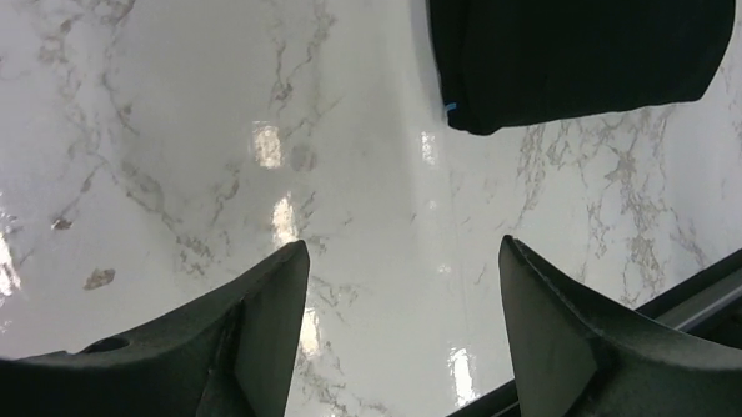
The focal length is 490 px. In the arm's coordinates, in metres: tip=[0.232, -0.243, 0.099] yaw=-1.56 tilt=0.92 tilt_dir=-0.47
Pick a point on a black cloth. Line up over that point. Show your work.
Black cloth: pixel (556, 23)
Where the gripper would land: (301, 218)
Error right in the image ≈ 0.136 m
Error up in the image ≈ 0.100 m
Image right, in the arm's axes = (cos(yaw), sin(yaw)) = (cos(-1.56), sin(-1.56)) = (0.011, -1.000)
Image up, in the arm's axes = (-sin(yaw), cos(yaw)) = (1.000, 0.011)
Move = error right * image right + error up * image up = 0.136 * (0.011, -1.000) + 0.100 * (1.000, 0.011) = (0.101, -0.135) m
Target = tip + move = (0.232, -0.243) + (0.101, -0.135) = (0.333, -0.378) m
Length of the move = sqrt(0.101^2 + (-0.135)^2) = 0.169 m
Lined up before the move (within 0.02 m)? 0.169 >= 0.02, so no
